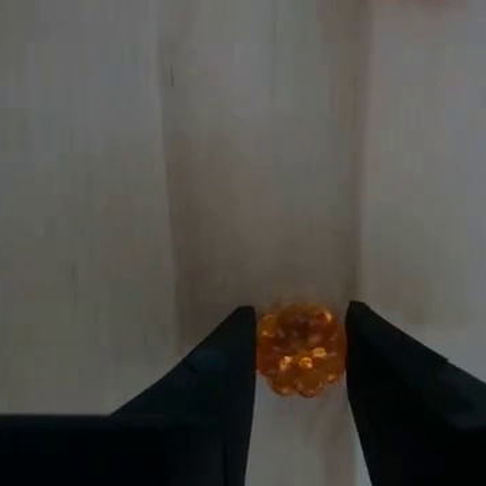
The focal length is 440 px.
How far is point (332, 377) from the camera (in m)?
0.102
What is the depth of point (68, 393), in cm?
10.4
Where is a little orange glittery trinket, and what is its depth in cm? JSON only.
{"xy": [299, 353], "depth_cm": 10.0}
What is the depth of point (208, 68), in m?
0.096
